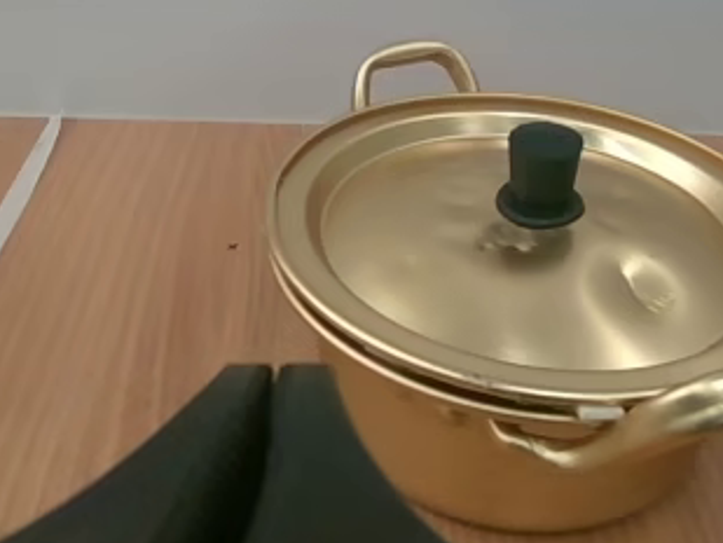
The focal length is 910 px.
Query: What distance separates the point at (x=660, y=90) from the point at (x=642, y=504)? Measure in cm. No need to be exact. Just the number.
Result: 27
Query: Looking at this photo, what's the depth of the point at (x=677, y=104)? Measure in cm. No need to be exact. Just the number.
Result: 49
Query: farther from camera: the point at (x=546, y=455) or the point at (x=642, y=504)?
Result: point at (x=642, y=504)
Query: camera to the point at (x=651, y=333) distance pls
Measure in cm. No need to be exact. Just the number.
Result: 25
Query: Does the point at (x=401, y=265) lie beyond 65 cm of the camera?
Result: No.
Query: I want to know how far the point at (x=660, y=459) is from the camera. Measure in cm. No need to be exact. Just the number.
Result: 26
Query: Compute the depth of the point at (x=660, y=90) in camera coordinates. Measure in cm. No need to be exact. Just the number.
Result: 48
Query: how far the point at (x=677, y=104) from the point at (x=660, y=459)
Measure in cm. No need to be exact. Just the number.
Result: 28
